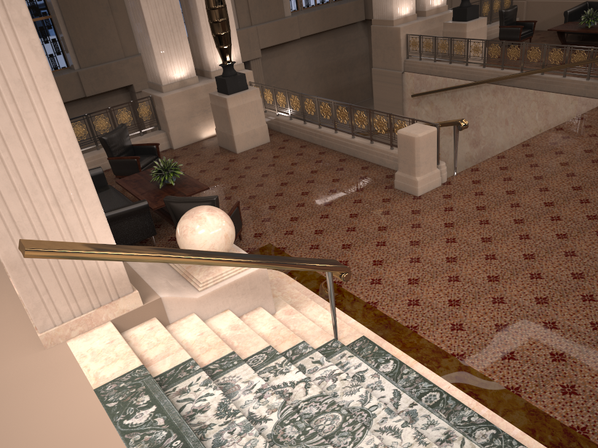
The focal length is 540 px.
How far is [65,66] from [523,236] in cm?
1437

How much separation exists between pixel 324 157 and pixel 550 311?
4.94 meters

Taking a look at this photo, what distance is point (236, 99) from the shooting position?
950 centimetres

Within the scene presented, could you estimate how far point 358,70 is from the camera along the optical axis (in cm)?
2184

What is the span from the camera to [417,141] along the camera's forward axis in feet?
23.0

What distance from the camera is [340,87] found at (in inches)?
849

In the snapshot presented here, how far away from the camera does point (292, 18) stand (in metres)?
18.8

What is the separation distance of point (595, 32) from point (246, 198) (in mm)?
8992

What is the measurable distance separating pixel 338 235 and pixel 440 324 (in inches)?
81.7

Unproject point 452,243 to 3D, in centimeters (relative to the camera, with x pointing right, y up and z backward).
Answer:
(172, -22, -611)

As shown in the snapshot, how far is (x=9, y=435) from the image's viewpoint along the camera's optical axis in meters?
3.02

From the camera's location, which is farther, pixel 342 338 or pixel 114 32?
pixel 114 32

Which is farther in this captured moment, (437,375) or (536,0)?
(536,0)

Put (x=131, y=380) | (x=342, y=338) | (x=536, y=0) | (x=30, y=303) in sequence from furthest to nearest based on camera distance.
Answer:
(x=536, y=0) > (x=342, y=338) > (x=30, y=303) > (x=131, y=380)

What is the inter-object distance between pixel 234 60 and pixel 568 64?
6.04 m

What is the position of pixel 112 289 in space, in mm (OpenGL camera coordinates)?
(-1359, -478, -3907)

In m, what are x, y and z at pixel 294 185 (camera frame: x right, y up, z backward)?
(-0.06, 0.57, -8.18)

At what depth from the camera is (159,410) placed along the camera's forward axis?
304 centimetres

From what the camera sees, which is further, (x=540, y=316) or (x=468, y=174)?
(x=468, y=174)

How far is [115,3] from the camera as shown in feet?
52.0

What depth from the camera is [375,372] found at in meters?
4.02

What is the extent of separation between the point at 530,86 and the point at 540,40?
13.8 ft

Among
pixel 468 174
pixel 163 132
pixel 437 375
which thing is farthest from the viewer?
pixel 163 132
